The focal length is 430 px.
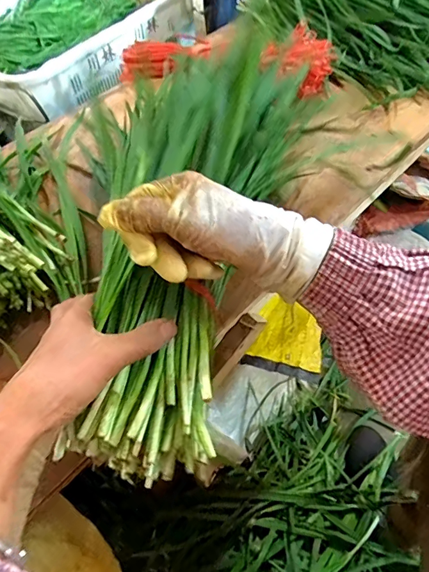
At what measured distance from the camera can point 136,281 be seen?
0.30 meters

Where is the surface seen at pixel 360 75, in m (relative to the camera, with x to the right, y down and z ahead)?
(0.210, -0.303, 0.613)

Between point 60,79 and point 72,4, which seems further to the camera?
point 72,4

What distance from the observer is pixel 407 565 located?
559 mm

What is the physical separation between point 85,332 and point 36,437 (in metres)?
0.07

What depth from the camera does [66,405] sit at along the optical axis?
9.27 inches

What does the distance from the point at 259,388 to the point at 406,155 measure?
1.583 feet

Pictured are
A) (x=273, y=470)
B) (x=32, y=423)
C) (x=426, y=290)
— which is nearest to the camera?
(x=32, y=423)

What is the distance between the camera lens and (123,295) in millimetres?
301

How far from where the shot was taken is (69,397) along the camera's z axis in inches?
9.36

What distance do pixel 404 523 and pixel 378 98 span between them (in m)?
0.59

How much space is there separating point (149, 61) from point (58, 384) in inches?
23.53

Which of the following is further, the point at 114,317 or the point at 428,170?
the point at 428,170

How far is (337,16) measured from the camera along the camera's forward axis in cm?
63.8

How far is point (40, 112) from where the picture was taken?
94.0 cm

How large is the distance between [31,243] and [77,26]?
101.2cm

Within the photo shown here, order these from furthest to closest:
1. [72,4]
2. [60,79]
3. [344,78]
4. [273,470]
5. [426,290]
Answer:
[72,4], [60,79], [273,470], [344,78], [426,290]

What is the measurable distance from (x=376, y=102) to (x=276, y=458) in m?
0.57

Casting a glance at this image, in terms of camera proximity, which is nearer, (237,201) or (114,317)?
(237,201)

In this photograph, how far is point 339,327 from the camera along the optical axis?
0.28 meters

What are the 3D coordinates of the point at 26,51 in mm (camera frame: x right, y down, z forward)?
(-486, -607, 1104)

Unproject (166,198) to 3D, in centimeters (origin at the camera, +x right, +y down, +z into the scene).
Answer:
(-2.9, -5.3, 26.0)

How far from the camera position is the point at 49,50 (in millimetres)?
1127
